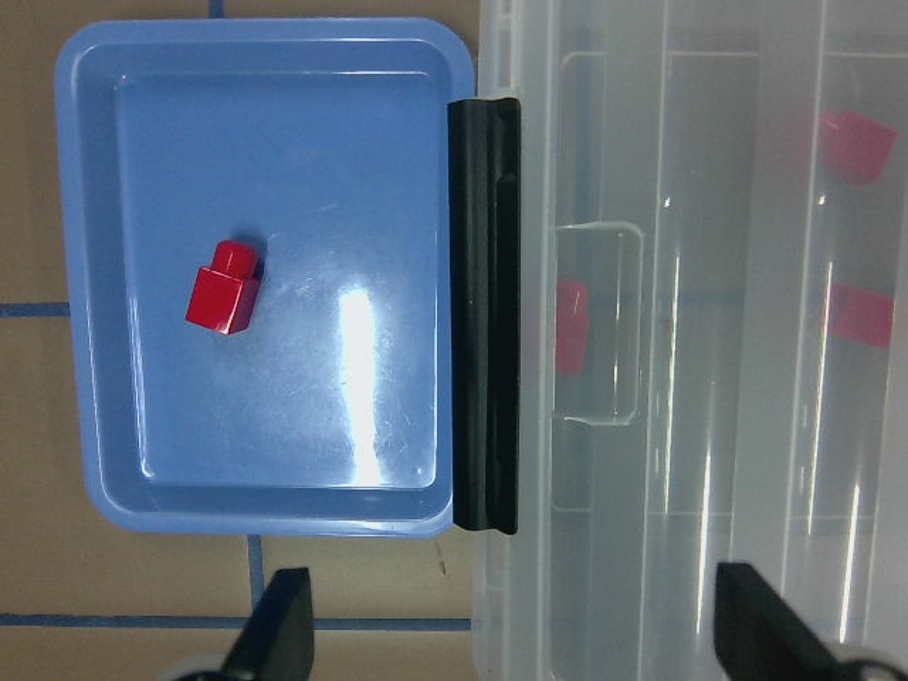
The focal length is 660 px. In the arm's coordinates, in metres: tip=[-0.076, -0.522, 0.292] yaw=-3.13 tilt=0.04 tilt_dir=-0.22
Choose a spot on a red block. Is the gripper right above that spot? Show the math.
Red block: at (224, 290)
Where the gripper would land: (499, 453)
Offset right in the picture: about -0.170 m
Offset up in the picture: about 0.067 m
Picture right, in the arm's axes = (cos(yaw), sin(yaw)) = (cos(-3.13), sin(-3.13)) = (-1.000, -0.012)
Picture up, in the arm's axes = (-sin(yaw), cos(yaw)) = (0.012, -1.000)
Move = offset right * picture right + offset up * picture up = -0.170 * (-1.000, -0.012) + 0.067 * (0.012, -1.000) = (0.171, -0.065) m
New position = tip + move = (-0.076, -0.522) + (0.171, -0.065) = (0.095, -0.587) m
Length of the move = sqrt(0.171^2 + (-0.065)^2) = 0.183 m
Lined up (within 0.02 m)? 0.183 >= 0.02, so no
